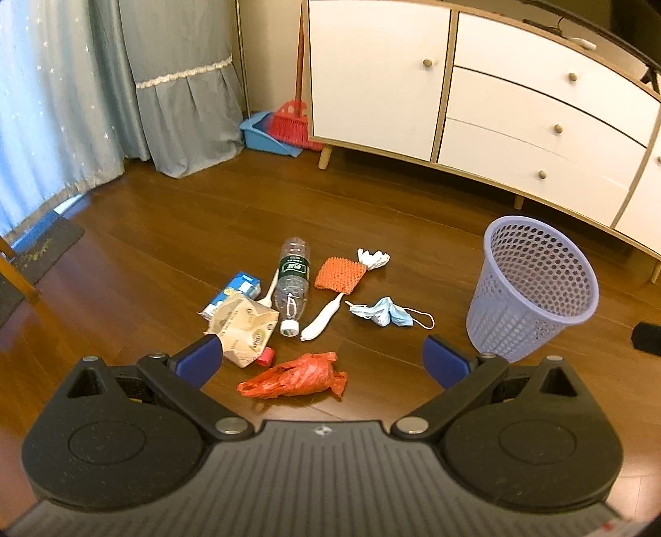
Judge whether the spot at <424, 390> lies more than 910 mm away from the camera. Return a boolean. false
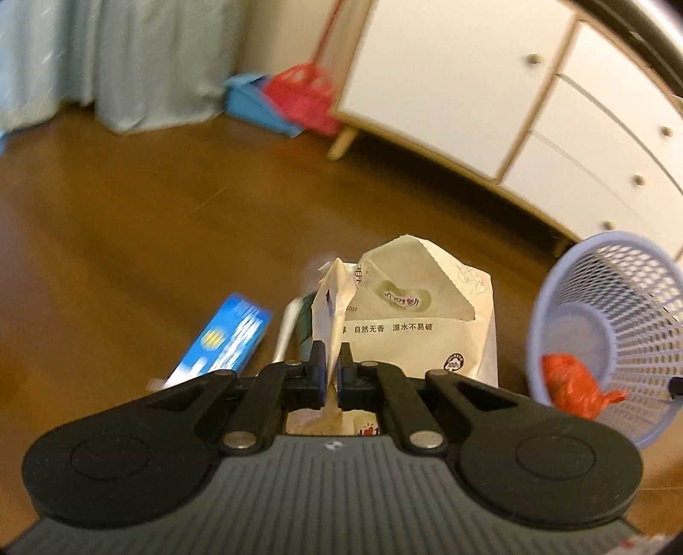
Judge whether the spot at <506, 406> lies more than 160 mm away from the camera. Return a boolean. false
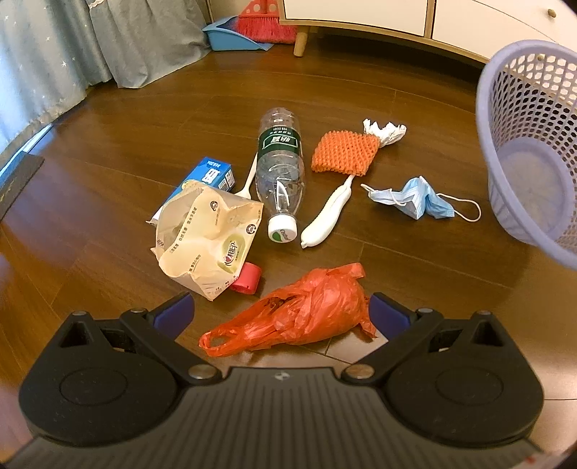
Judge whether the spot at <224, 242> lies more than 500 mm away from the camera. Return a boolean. false
